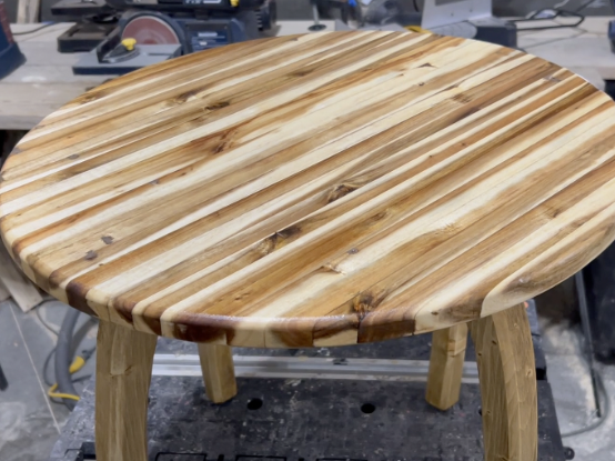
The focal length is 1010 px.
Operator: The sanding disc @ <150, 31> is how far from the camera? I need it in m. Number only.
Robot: 1.87
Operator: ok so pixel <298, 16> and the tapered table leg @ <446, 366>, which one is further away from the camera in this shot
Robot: pixel <298, 16>
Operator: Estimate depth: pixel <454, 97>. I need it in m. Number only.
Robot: 1.34
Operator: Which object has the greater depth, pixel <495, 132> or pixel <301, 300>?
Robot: pixel <495, 132>
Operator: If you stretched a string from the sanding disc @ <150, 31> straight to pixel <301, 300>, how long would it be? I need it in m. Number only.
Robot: 0.94
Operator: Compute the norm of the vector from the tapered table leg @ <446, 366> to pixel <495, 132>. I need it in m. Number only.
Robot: 0.39
